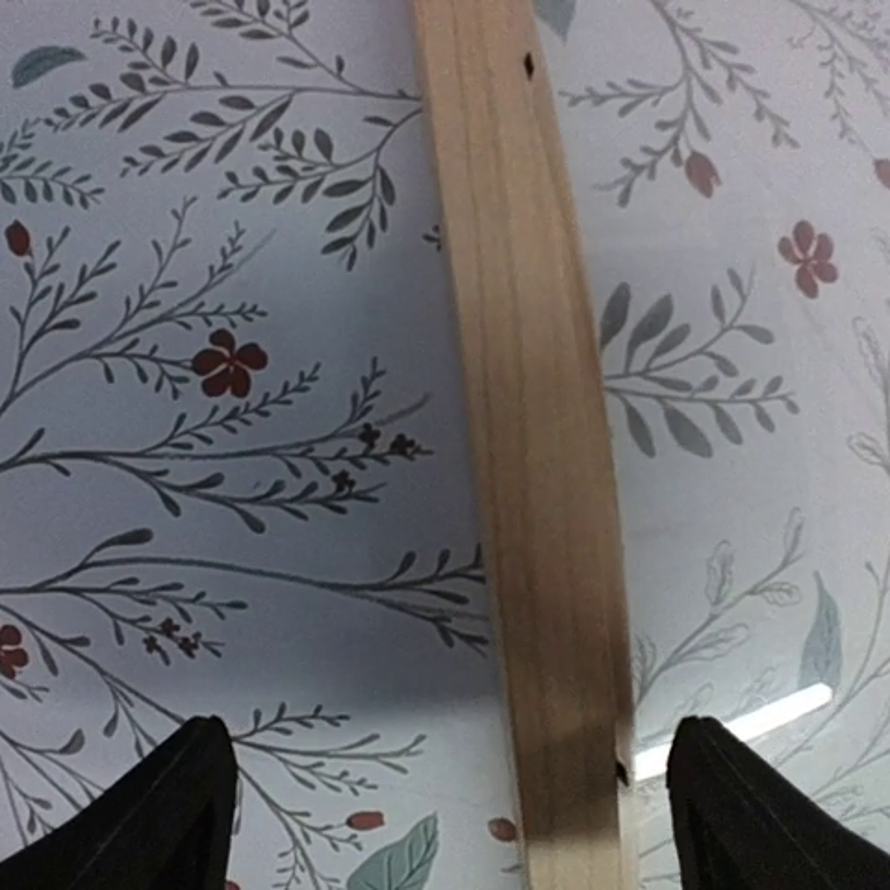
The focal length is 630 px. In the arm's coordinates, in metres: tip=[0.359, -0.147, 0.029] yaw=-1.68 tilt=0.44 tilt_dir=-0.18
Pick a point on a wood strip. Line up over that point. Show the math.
Wood strip: at (512, 240)
Where the gripper would land: (448, 688)
Gap right in the picture ≈ 0.010 m
Gap up in the picture ≈ 0.083 m
Picture right, in the arm's axes = (cos(yaw), sin(yaw)) = (cos(-1.68), sin(-1.68)) = (-0.109, -0.994)
Picture up, in the arm's axes = (-sin(yaw), cos(yaw)) = (0.994, -0.109)
Move = gap right × picture right + gap up × picture up = 0.010 × (-0.109, -0.994) + 0.083 × (0.994, -0.109) = (0.081, -0.019) m
New position = tip + move = (0.359, -0.147) + (0.081, -0.019) = (0.440, -0.166) m
Distance to move = √(0.081² + (-0.019)²) = 0.083 m
Lined up to begin with (within 0.02 m)? 0.083 ≥ 0.02, so no
